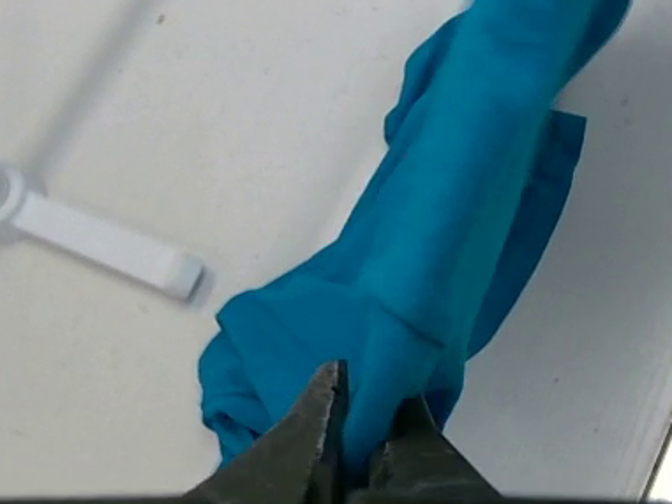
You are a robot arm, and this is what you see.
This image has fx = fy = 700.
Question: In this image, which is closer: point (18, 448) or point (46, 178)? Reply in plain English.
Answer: Point (18, 448) is the nearer one.

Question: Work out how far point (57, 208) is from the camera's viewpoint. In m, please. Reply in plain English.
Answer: It's 0.536 metres away.

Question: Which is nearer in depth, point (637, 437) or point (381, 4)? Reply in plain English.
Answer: Closer: point (637, 437)

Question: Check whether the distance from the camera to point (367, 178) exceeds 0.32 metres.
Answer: Yep

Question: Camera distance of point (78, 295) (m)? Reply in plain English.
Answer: Point (78, 295) sits about 0.527 metres away.

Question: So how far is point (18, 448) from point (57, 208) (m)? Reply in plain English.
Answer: The distance is about 0.175 metres.

